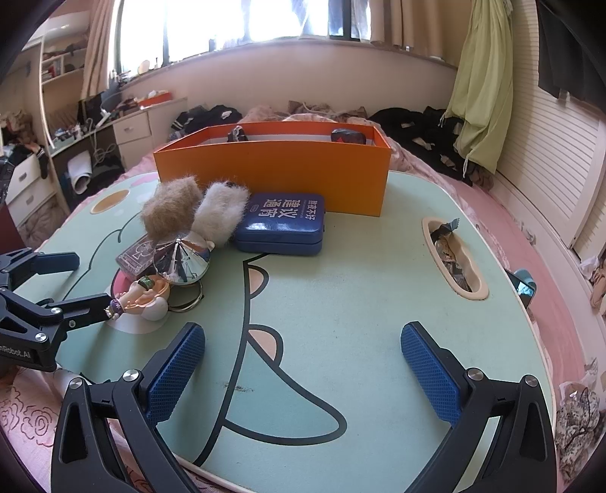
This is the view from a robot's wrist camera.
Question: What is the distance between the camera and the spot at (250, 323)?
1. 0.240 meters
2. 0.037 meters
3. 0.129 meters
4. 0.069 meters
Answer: 3.

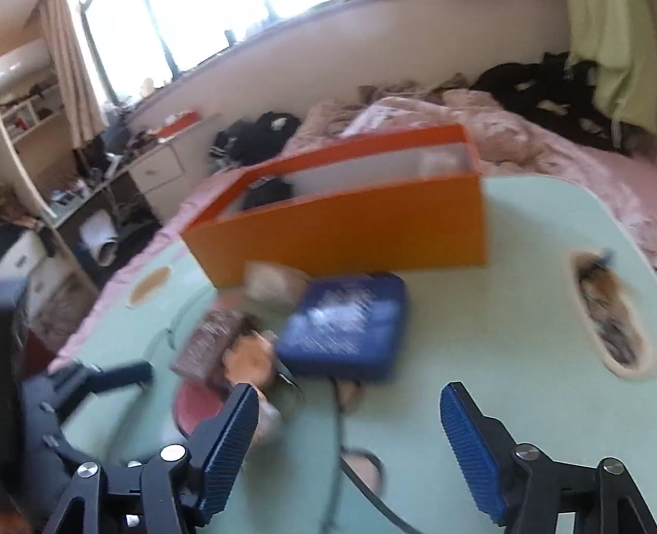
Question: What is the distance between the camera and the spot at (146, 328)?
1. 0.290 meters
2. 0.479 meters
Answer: 1.

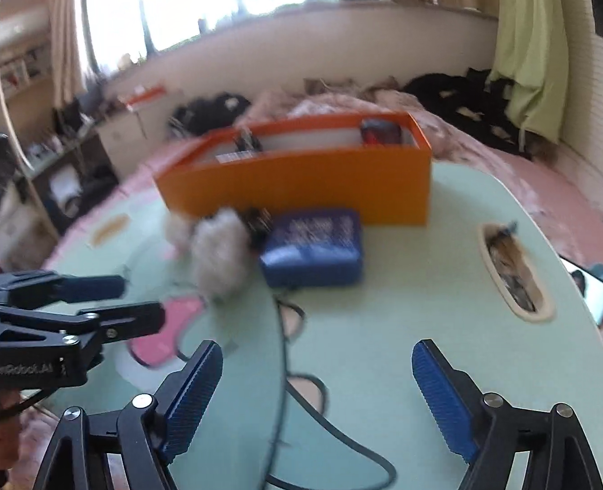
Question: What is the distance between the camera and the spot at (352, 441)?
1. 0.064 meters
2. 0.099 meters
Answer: 2.

